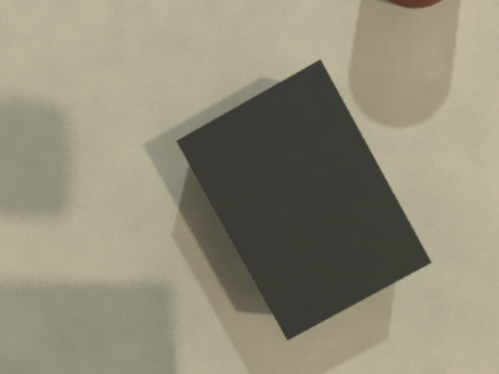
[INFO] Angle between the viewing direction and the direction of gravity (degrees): 2
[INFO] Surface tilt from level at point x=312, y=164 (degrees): 0
